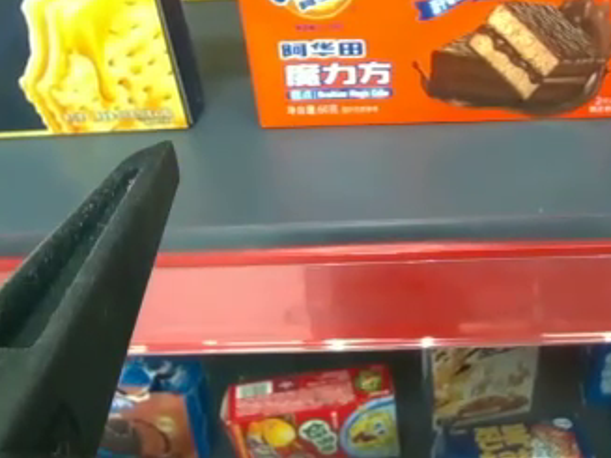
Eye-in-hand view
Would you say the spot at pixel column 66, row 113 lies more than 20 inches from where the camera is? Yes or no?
No.
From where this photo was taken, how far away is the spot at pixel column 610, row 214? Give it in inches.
~8.5 inches.
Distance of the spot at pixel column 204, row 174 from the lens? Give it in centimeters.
~26.6 centimeters.
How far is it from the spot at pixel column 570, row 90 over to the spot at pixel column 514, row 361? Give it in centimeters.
~33.2 centimeters.
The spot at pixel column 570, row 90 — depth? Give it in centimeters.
~26.2 centimeters.
